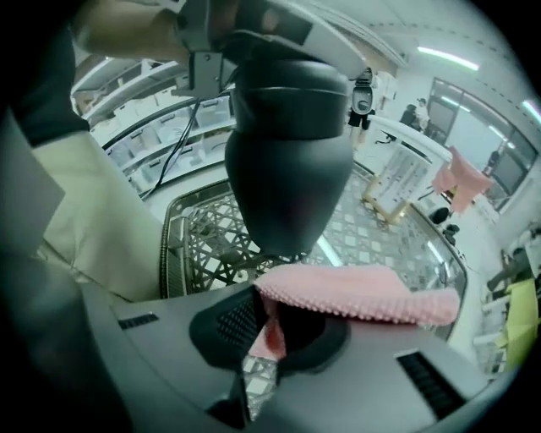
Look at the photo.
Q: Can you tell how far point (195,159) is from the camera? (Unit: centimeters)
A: 140.5 centimeters
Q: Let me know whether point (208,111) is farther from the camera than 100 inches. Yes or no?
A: No
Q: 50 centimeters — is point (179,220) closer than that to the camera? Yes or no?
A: Yes
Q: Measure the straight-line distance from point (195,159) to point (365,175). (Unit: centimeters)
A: 178.3 centimeters
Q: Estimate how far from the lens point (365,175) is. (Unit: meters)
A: 0.349 meters
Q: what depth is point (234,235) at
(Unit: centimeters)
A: 25.3 centimeters
